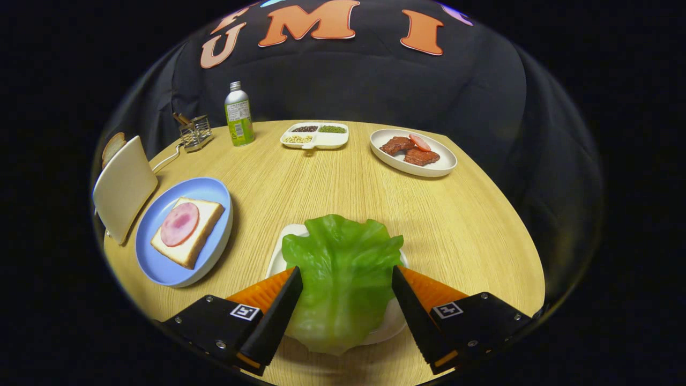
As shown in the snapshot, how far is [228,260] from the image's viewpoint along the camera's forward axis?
6.22 inches

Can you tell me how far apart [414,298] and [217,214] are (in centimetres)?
24.2

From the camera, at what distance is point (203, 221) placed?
166 millimetres

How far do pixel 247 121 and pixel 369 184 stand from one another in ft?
1.15

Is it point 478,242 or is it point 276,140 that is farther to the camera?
point 276,140

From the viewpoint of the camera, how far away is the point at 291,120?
54.5 cm

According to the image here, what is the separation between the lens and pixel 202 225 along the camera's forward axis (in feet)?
0.53

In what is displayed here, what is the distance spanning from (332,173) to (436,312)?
0.900 ft

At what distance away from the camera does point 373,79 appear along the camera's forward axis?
459 millimetres

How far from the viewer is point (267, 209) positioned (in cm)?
22.6

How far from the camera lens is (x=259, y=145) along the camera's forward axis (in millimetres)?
381

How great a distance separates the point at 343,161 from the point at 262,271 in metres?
0.26

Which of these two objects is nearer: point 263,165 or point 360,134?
point 263,165

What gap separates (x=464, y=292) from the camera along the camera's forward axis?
141 mm

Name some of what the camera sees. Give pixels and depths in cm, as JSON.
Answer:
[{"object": "counter", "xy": [471, 225], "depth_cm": 22.5}, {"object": "white tray", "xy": [278, 257], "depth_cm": 16.0}]

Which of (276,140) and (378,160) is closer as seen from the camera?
(378,160)

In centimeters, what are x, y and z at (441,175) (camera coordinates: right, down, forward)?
(18.6, -5.5, 30.7)

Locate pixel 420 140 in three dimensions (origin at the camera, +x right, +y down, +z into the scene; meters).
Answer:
(0.175, -0.163, 0.373)
